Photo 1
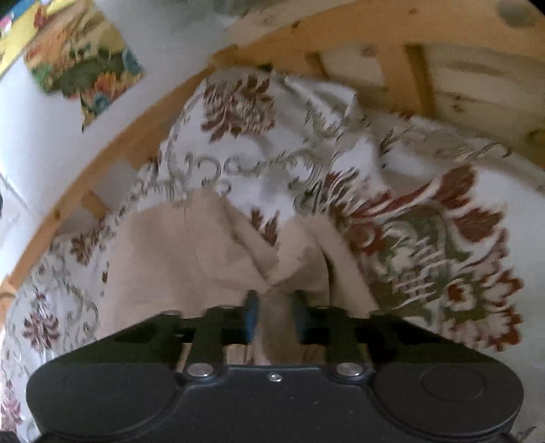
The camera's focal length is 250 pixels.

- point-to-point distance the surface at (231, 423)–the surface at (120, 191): 719 mm
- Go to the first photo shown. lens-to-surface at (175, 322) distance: 77 mm
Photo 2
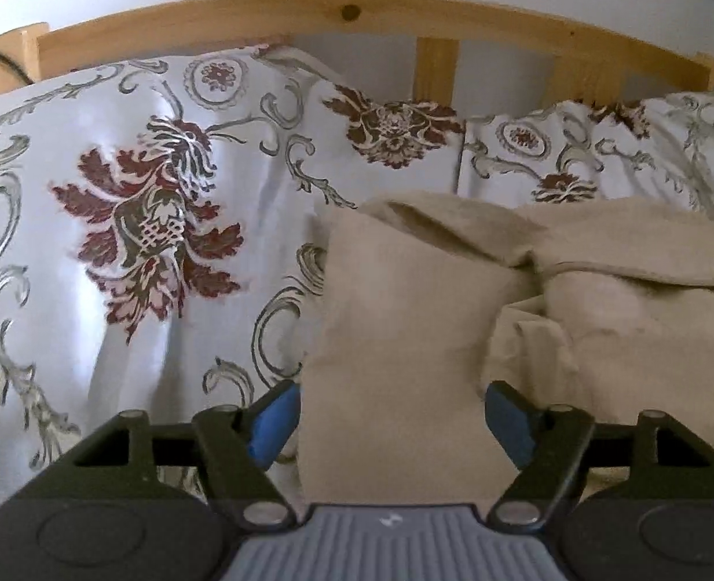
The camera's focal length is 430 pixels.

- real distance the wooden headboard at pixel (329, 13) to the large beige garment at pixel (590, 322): 408 mm
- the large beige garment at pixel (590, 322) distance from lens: 216 mm
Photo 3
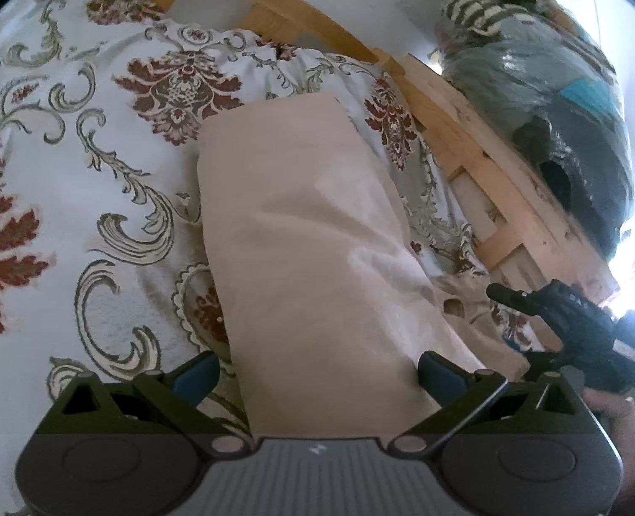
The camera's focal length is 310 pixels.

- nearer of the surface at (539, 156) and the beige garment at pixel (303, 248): the beige garment at pixel (303, 248)
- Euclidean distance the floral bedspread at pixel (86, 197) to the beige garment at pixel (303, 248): 158 mm
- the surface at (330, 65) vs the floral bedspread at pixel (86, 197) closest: the floral bedspread at pixel (86, 197)
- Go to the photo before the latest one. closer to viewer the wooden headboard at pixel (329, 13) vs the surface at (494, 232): the surface at (494, 232)
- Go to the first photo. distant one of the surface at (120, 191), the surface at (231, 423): the surface at (120, 191)
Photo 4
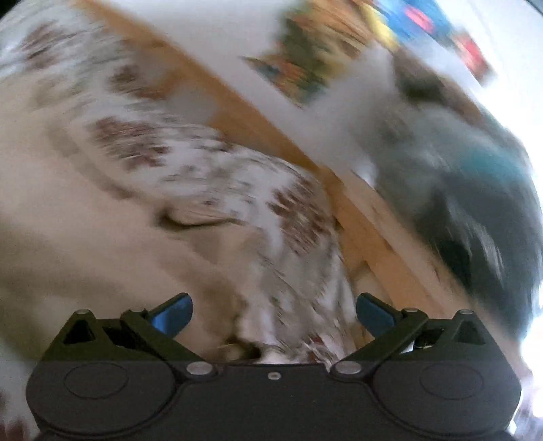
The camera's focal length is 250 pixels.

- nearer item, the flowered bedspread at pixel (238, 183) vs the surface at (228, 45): the flowered bedspread at pixel (238, 183)
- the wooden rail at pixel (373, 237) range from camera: 483 mm
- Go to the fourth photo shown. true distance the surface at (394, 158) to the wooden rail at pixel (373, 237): 171 mm
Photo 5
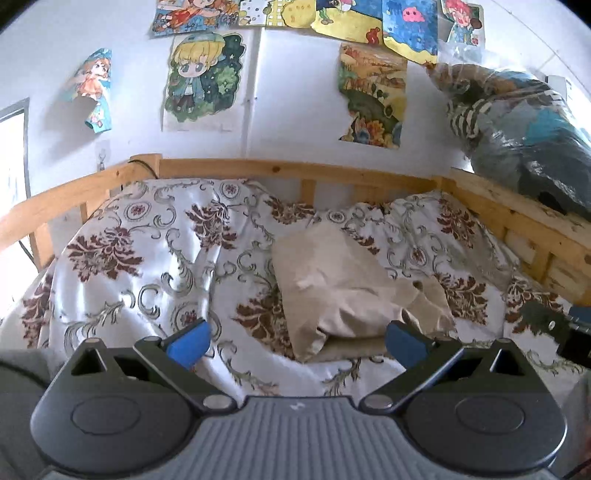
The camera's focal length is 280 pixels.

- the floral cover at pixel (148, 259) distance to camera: 442 mm
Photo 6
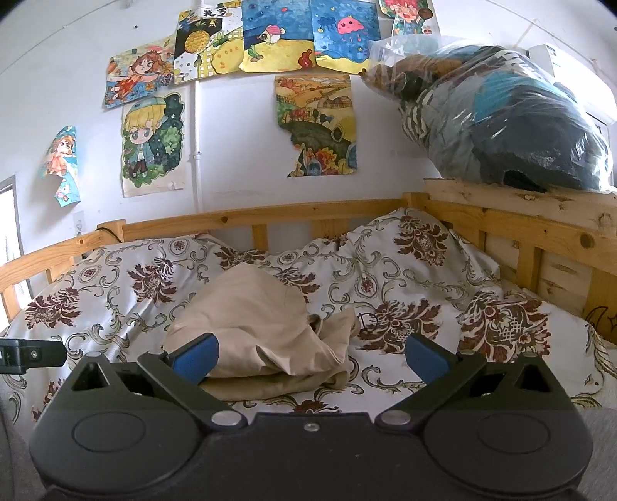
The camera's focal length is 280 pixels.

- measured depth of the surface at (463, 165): 568 mm
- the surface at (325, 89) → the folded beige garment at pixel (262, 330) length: 836 mm
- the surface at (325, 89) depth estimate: 852 mm
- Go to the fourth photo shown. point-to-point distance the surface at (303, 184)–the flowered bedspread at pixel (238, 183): 163 mm
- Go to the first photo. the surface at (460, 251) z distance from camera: 114 mm
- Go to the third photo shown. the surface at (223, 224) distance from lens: 186 mm
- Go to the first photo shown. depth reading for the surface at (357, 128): 239 mm
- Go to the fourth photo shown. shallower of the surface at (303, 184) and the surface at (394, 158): the surface at (394, 158)
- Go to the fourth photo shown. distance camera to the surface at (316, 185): 596 mm
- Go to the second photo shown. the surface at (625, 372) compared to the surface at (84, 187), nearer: the surface at (625, 372)
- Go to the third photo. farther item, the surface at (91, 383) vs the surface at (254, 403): the surface at (254, 403)
